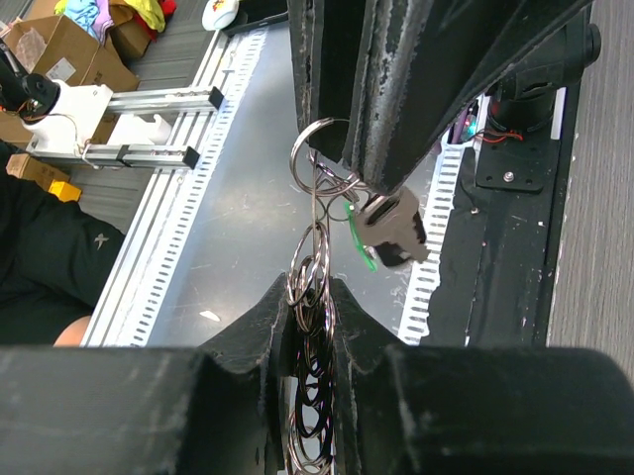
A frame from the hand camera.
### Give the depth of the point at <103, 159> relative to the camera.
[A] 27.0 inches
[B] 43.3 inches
A

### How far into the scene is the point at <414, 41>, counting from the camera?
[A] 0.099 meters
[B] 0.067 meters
B

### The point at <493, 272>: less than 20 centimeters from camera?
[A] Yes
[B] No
B

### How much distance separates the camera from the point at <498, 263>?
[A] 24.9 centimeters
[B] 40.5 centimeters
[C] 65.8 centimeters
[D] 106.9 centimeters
B

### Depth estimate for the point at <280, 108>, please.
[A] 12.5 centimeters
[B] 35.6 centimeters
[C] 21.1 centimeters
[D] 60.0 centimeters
D

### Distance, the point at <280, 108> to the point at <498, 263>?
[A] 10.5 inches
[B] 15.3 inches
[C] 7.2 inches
B

